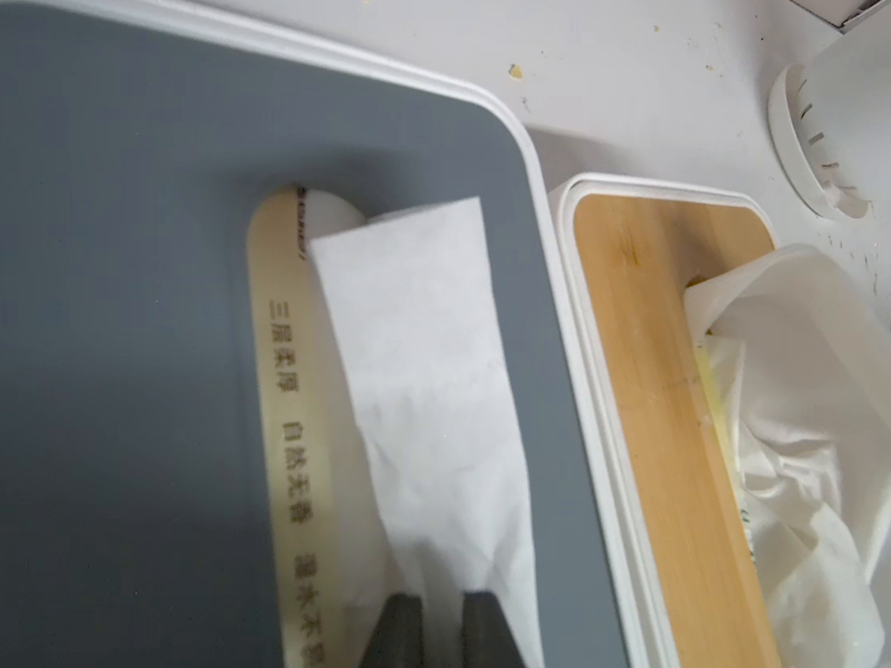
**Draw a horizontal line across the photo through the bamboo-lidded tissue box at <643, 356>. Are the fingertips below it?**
yes

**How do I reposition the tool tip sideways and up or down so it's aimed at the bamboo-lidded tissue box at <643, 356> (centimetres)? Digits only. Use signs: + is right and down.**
6, -1

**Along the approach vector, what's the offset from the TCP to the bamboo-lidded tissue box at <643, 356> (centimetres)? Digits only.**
7

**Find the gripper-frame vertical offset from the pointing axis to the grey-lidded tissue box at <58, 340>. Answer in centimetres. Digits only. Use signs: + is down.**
-4

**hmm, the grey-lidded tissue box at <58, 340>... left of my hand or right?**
left

